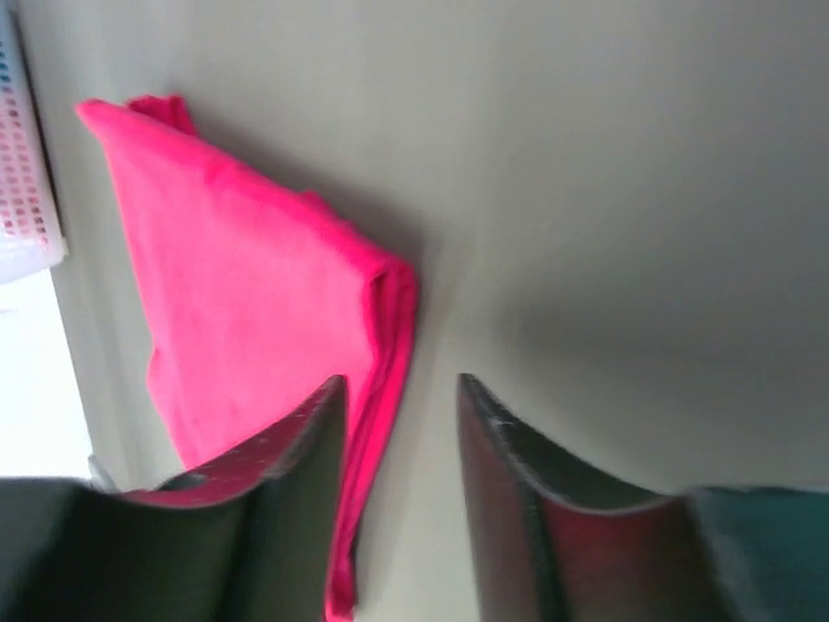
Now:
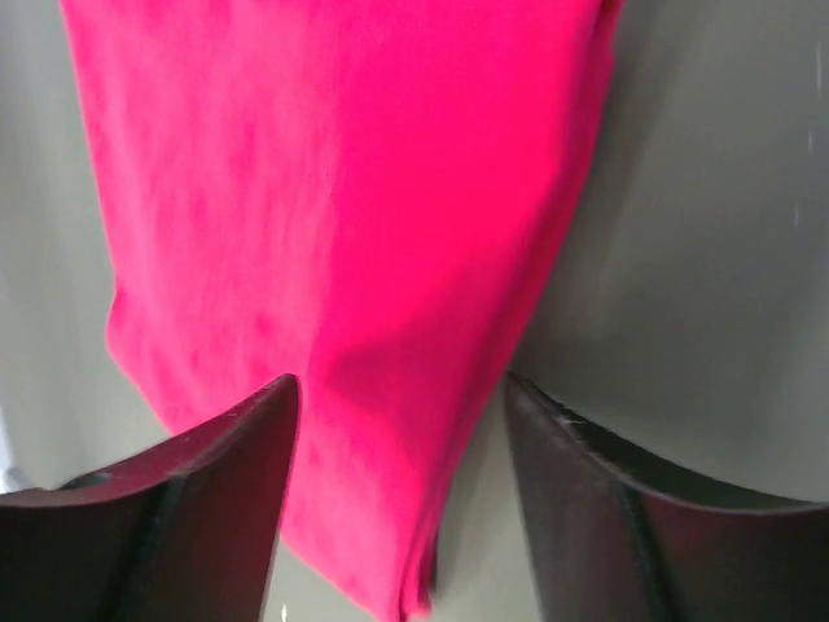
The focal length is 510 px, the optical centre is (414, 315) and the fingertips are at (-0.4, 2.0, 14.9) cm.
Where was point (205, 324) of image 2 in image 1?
[201, 400]
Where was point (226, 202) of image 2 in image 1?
[210, 325]
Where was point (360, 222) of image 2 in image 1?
[276, 369]
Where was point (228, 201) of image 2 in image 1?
[211, 325]
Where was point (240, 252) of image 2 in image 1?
[219, 359]
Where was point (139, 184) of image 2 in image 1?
[162, 290]
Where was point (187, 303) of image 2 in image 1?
[191, 382]
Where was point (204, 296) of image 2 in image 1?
[200, 380]
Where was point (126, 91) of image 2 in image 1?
[150, 225]
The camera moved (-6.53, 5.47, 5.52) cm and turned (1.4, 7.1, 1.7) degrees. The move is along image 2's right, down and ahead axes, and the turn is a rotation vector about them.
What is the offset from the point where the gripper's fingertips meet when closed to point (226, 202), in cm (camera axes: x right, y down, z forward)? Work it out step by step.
Same point in image 1: (210, 325)
Lens distortion: small
Corrected for the turn = (210, 325) rotated by (-1.4, -7.1, -1.7) degrees = (133, 346)
Disparity in y = 346 - 202 = 144 px
Pixels from centre = 346 - 315 = 31 px
Depth = (focal length × move down - pixels from centre × move ahead) / disparity = (510 × 5.47 - 31 × 5.52) / 144 = (2789.7 - 171.12) / 144 = 2618.58 / 144 = 18.2 cm
Right of the camera = (x - centre x) × depth / focal length = (226 - 414) × 18.2 / 510 = -6.7 cm
Down from the camera = (y - centre y) × depth / focal length = (202 - 315) × 18.2 / 510 = -4.0 cm
From the fingertips = (right, down, depth) - fingertips = (-6.7, -4.0, 18.2) - (-0.4, 2.0, 14.9) = (-6.3, -6.0, 3.3) cm
Between the fingers? no
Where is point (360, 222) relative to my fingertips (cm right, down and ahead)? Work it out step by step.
Same point in image 1: (276, 369)
Lens distortion: small
Corrected for the turn = (276, 369) rotated by (-1.4, -7.1, -1.7) degrees = (207, 389)
Disparity in y = 389 - 222 = 167 px
Pixels from centre = 389 - 315 = 74 px
Depth = (focal length × move down - pixels from centre × move ahead) / disparity = (510 × 5.47 - 74 × 5.52) / 167 = (2789.7 - 408.48) / 167 = 2381.22 / 167 = 14.3 cm
Right of the camera = (x - centre x) × depth / focal length = (360 - 414) × 14.3 / 510 = -1.5 cm
Down from the camera = (y - centre y) × depth / focal length = (222 - 315) × 14.3 / 510 = -2.6 cm
From the fingertips = (right, down, depth) - fingertips = (-1.5, -2.6, 14.3) - (-0.4, 2.0, 14.9) = (-1.1, -4.6, -0.6) cm
Between the fingers? no
